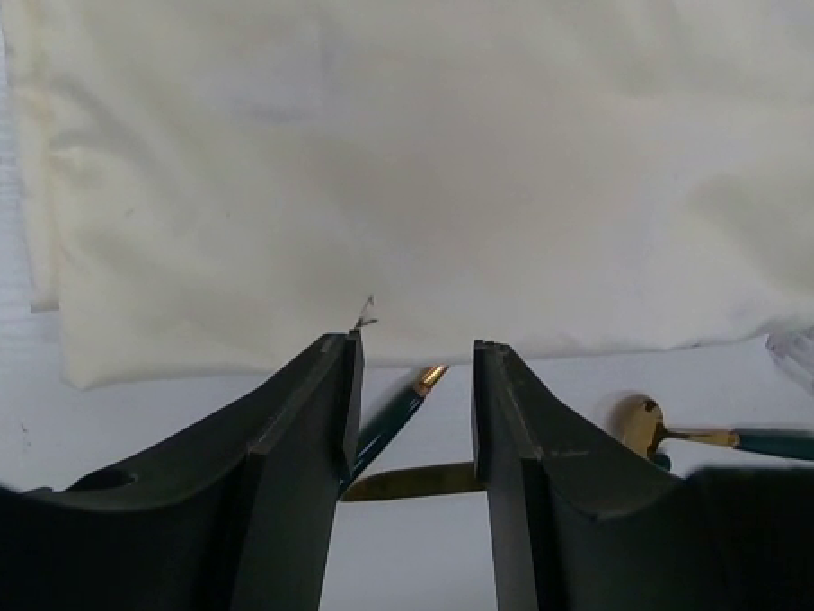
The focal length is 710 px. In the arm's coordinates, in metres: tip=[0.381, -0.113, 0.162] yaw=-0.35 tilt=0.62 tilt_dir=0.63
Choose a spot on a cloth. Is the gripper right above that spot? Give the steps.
Cloth: pixel (554, 97)
Going straight down, the gripper lands at: (291, 194)
Error right in the image ≈ 0.112 m
Error up in the image ≈ 0.032 m
Image right, in the arm's axes = (cos(yaw), sin(yaw)) = (cos(-0.35), sin(-0.35)) = (0.939, -0.343)
Image up, in the arm's axes = (-sin(yaw), cos(yaw)) = (0.343, 0.939)
Move = error right × image right + error up × image up = 0.112 × (0.939, -0.343) + 0.032 × (0.343, 0.939) = (0.116, -0.008) m
New position = tip + move = (0.381, -0.113) + (0.116, -0.008) = (0.497, -0.121) m
Length of the move = √(0.116² + (-0.008)²) = 0.116 m
Lined up (within 0.02 m)? 0.116 ≥ 0.02, so no
